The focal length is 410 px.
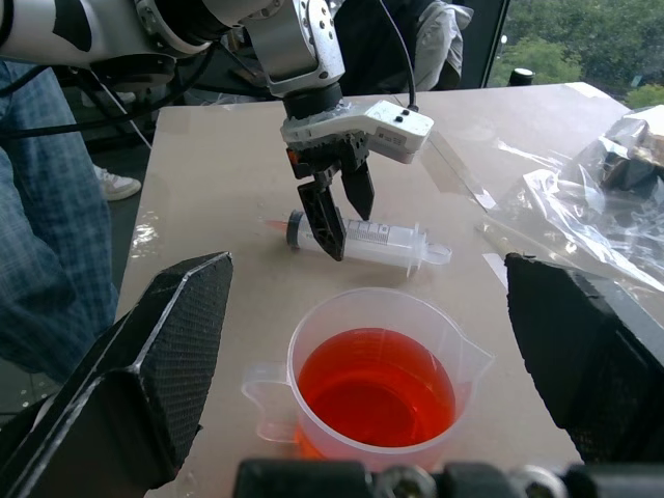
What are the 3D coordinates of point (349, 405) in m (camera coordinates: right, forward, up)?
(0.015, 0.250, -0.096)

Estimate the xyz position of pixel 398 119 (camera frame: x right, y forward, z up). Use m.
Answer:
(0.054, 0.297, 0.094)

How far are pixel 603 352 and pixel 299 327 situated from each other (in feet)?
0.53

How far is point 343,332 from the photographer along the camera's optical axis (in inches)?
9.74

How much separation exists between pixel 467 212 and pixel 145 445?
16.28 inches

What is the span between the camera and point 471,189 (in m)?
0.46

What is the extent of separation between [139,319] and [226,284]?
33 mm

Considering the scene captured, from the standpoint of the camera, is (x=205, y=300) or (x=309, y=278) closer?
(x=205, y=300)

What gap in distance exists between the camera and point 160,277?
0.257 ft

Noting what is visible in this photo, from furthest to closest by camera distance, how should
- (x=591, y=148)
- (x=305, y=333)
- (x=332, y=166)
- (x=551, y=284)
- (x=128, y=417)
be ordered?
1. (x=591, y=148)
2. (x=332, y=166)
3. (x=305, y=333)
4. (x=551, y=284)
5. (x=128, y=417)

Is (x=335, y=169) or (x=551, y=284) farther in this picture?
(x=335, y=169)

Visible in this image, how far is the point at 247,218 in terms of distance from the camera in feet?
1.38

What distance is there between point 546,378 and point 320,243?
0.924 ft

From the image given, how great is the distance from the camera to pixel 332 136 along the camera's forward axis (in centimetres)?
31.5

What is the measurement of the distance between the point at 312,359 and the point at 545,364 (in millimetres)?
166

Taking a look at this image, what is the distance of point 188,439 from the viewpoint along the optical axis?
7.3cm

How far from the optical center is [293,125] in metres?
0.32

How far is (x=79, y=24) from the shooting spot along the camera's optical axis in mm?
264

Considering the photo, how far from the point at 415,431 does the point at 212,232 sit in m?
0.27

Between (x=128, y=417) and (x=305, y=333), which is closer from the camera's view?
(x=128, y=417)

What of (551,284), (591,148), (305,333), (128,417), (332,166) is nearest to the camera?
(128,417)

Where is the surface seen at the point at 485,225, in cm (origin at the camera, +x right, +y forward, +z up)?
(16.3, 41.3, 2.4)

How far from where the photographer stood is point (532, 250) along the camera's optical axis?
0.39 metres
